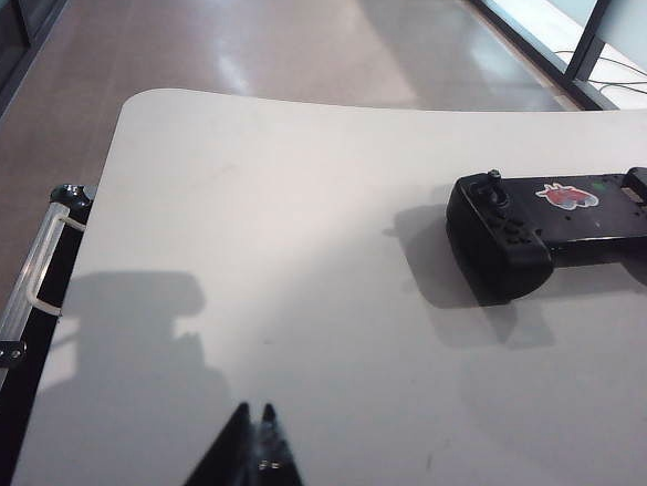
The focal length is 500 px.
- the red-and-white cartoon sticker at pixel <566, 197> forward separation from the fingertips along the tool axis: 31.6cm
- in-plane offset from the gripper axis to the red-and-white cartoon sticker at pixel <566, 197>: Right 22.7cm, down 10.8cm
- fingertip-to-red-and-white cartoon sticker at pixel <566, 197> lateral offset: Right 22.7cm
